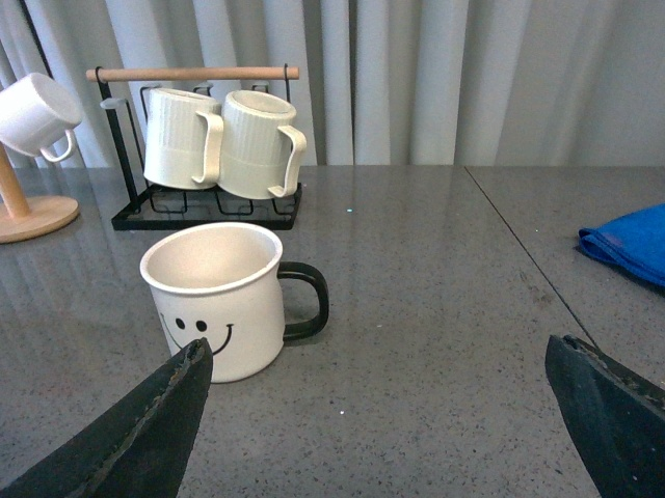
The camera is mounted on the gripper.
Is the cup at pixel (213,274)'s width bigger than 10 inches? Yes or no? no
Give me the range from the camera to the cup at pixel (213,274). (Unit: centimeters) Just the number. 33.5
